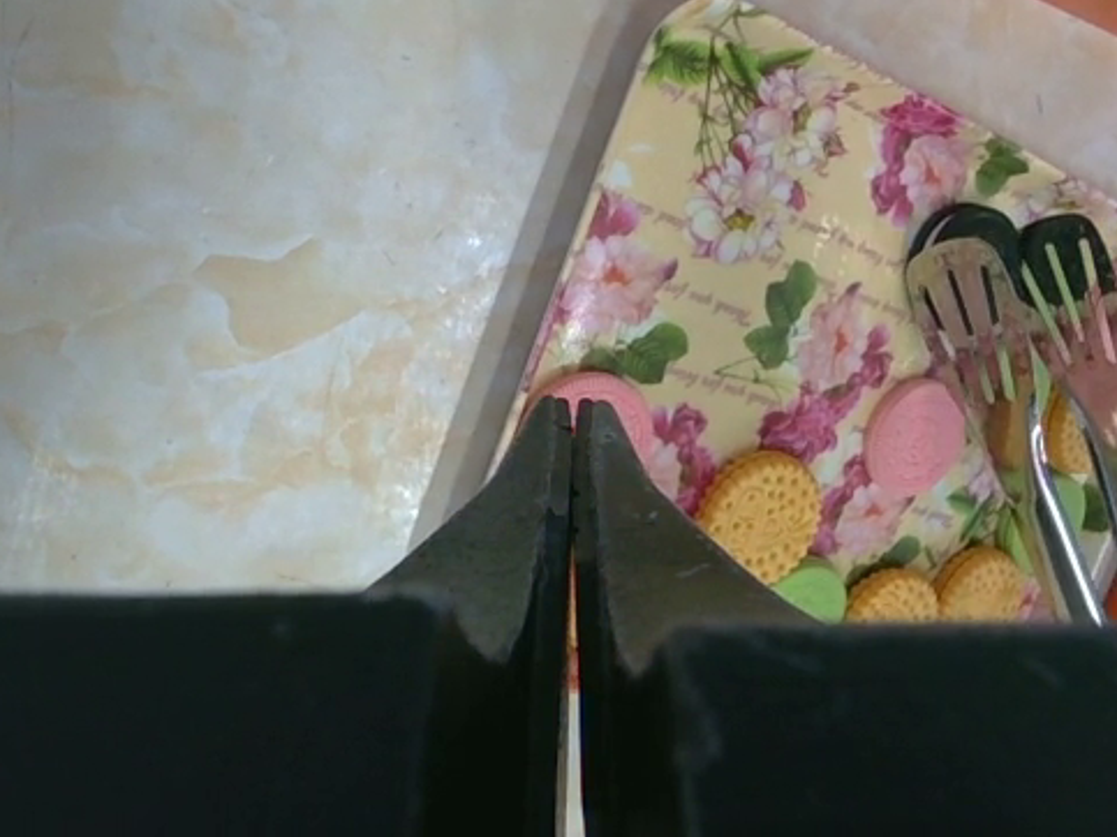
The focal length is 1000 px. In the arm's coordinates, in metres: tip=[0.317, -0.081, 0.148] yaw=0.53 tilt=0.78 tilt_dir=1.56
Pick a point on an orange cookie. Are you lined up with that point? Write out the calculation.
Orange cookie: at (764, 500)
Going straight down, the gripper lands at: (344, 262)
Error right in the picture ~ 0.132 m
Error up in the picture ~ -0.089 m
Picture right, in the arm's axes = (cos(yaw), sin(yaw)) = (cos(0.53), sin(0.53)) = (0.863, 0.506)
Picture up, in the arm's axes = (-sin(yaw), cos(yaw)) = (-0.506, 0.863)
Move = error right * picture right + error up * picture up = 0.132 * (0.863, 0.506) + (-0.089) * (-0.506, 0.863) = (0.159, -0.010) m
New position = tip + move = (0.317, -0.081) + (0.159, -0.010) = (0.476, -0.091) m
Distance to move = sqrt(0.159**2 + (-0.010)**2) = 0.159 m
Lined up (within 0.02 m)? 0.159 >= 0.02, so no
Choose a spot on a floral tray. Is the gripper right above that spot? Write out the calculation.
Floral tray: at (778, 169)
Going straight down, the gripper lands at: (344, 262)
Error right in the picture ~ 0.137 m
Error up in the picture ~ 0.020 m
Picture right, in the arm's axes = (cos(yaw), sin(yaw)) = (cos(0.53), sin(0.53)) = (0.863, 0.506)
Picture up, in the arm's axes = (-sin(yaw), cos(yaw)) = (-0.506, 0.863)
Move = error right * picture right + error up * picture up = 0.137 * (0.863, 0.506) + 0.020 * (-0.506, 0.863) = (0.108, 0.087) m
New position = tip + move = (0.317, -0.081) + (0.108, 0.087) = (0.425, 0.006) m
Distance to move = sqrt(0.108**2 + 0.087**2) = 0.139 m
Lined up (within 0.02 m)? 0.139 >= 0.02, so no
